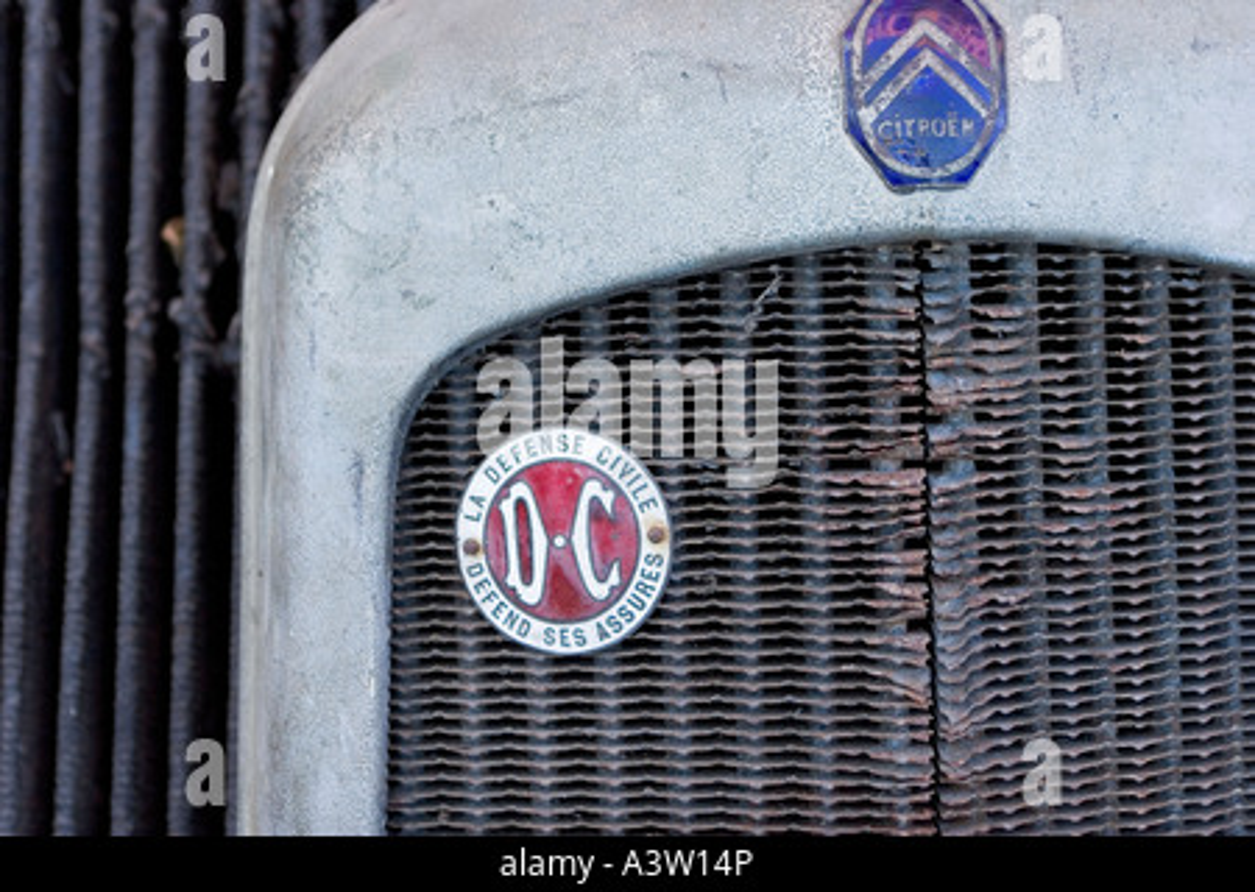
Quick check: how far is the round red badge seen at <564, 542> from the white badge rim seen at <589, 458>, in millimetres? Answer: 29 millimetres.
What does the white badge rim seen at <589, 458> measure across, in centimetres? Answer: 7.5 centimetres.
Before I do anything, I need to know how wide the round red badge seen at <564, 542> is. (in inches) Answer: 2.9 inches.
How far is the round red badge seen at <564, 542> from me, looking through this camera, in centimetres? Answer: 74.5 centimetres.
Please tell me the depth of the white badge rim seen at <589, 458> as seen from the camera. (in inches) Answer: 29.5 inches.
